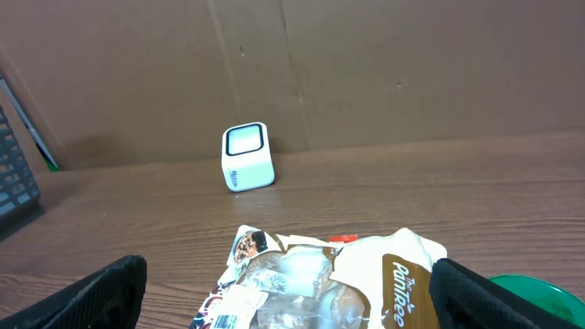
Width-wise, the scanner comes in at 9 cm.
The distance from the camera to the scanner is 53 cm.
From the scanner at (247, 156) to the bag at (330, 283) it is 31 cm.
